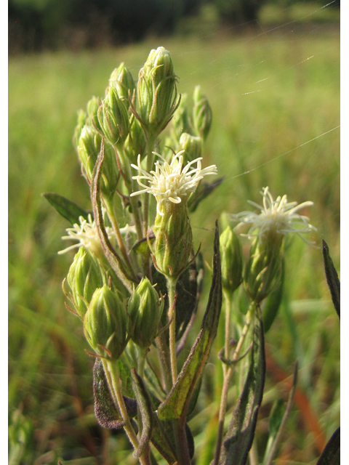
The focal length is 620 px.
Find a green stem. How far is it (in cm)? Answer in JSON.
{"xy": [227, 383], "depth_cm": 11.2}
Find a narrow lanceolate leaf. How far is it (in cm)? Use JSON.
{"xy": [197, 351], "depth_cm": 9.7}
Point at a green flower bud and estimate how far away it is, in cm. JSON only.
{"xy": [157, 91], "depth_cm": 10.0}
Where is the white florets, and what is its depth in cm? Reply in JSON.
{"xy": [171, 179], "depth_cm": 9.8}
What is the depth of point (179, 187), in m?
0.099
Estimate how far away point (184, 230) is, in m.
0.099
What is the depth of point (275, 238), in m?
0.117
